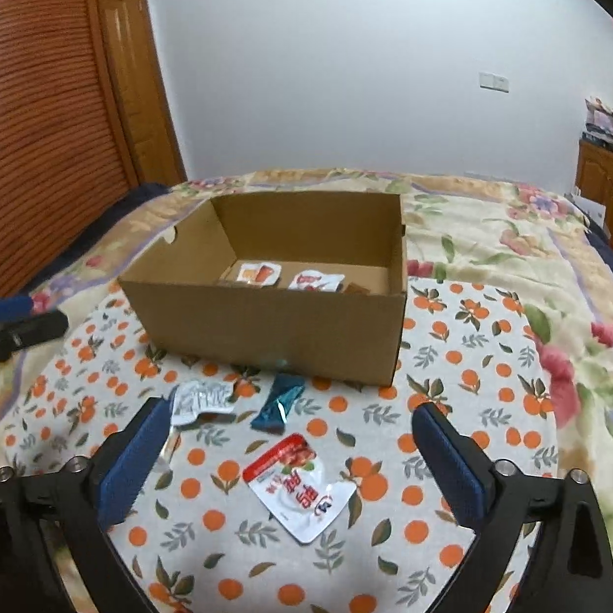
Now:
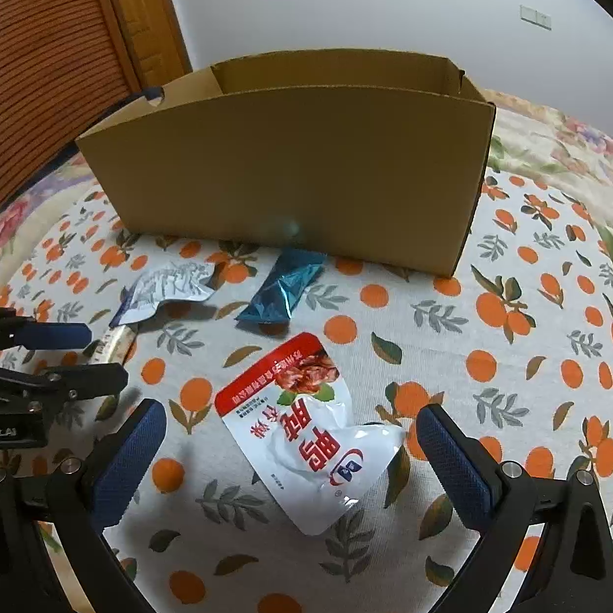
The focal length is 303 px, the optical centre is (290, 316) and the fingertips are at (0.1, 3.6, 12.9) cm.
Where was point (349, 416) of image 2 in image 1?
[323, 478]
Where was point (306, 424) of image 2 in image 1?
[298, 484]
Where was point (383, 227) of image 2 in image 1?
[341, 362]
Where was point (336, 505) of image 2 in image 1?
[319, 526]
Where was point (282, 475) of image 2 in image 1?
[286, 513]
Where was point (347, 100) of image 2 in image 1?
[315, 300]
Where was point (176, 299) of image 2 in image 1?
[210, 411]
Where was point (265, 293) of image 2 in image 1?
[268, 408]
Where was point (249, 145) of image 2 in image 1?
[255, 317]
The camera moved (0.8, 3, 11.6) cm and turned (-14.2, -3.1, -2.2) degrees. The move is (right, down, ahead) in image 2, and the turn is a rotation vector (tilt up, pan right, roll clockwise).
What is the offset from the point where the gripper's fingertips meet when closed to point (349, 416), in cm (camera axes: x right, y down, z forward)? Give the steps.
Match in image 1: (323, 478)
Lens distortion: too large to triangulate
Depth ≈ 14.1 cm
Right of the camera ≈ 2.8 cm
Down from the camera ≈ 4.9 cm
Offset = (right, down, depth) - fingertips = (2.8, 4.9, 14.1) - (0.1, 3.6, 12.9) = (2.7, 1.3, 1.2) cm
Is that point where the fingertips would close? maybe
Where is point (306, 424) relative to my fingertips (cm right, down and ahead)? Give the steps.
Match in image 1: (298, 484)
Lens distortion: too large to triangulate
Depth ≈ 13.6 cm
Right of the camera ≈ 0.7 cm
Down from the camera ≈ 5.1 cm
Offset = (right, down, depth) - fingertips = (0.7, 5.1, 13.6) - (0.1, 3.6, 12.9) = (0.6, 1.5, 0.7) cm
Is that point where the fingertips would close? maybe
